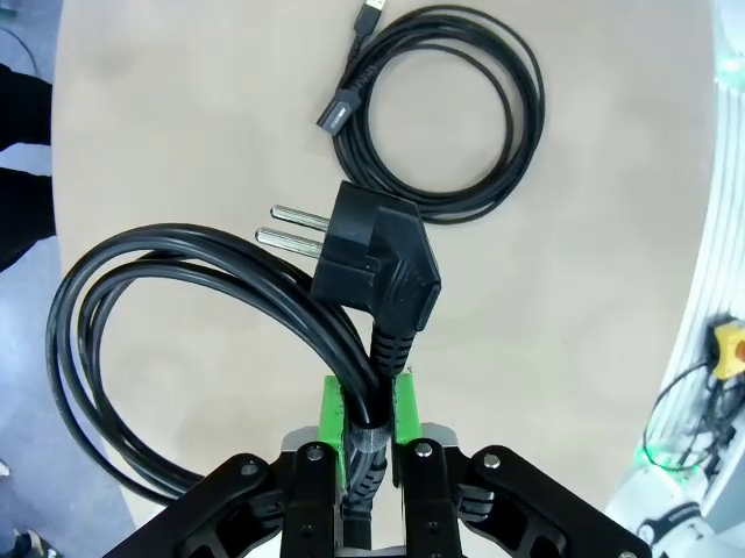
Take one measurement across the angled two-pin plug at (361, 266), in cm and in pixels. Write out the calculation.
Actual span ~ 3.5 cm
Edges: (325, 300), (418, 214)
Span in pixels = sqrt((418 - 325)**2 + (300 - 214)**2) = 127 px
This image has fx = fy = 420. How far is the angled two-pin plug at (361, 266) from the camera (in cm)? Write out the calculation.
Distance = focal length * actual span / span in pixels = 420 * 3.5 / 127 = 11.6 cm
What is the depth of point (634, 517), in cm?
54.3
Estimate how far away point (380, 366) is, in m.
0.131
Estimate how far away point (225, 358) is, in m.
0.339
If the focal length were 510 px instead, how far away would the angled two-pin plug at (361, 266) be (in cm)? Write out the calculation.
Distance = focal length * actual span / span in pixels = 510 * 3.5 / 127 = 14.1 cm
